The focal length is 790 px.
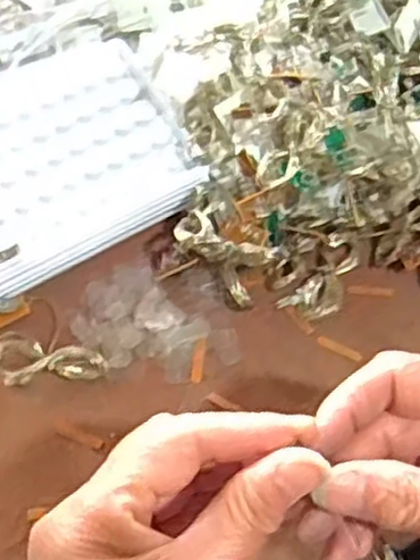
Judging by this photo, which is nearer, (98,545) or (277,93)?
(98,545)

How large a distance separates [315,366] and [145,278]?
9.0 cm

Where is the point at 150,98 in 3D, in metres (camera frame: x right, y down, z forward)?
(-0.029, -0.091, 0.395)

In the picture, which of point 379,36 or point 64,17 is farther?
point 379,36

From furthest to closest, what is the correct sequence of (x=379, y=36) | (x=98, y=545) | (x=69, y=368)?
(x=379, y=36) → (x=69, y=368) → (x=98, y=545)

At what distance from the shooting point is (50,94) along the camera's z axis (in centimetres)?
39.6

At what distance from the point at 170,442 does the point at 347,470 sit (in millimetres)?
58

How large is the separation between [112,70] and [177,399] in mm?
171

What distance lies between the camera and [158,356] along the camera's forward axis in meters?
0.36

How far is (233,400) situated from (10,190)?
141 mm

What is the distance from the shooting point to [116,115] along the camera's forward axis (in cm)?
39.0

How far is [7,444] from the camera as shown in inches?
13.60

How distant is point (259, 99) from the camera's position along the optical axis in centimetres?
36.6

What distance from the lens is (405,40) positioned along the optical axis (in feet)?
1.37

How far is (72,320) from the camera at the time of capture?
370mm

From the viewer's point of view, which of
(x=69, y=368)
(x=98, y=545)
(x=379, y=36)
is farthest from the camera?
(x=379, y=36)

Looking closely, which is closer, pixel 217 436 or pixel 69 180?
pixel 217 436

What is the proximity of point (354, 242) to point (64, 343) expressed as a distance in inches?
5.68

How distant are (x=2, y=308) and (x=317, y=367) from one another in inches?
5.62

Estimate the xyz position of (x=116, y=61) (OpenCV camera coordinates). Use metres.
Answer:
(-0.048, -0.112, 0.408)

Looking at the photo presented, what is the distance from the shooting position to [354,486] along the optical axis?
0.25 meters

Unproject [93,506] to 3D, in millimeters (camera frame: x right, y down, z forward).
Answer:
(-31, 62, 226)

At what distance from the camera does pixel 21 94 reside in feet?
1.30
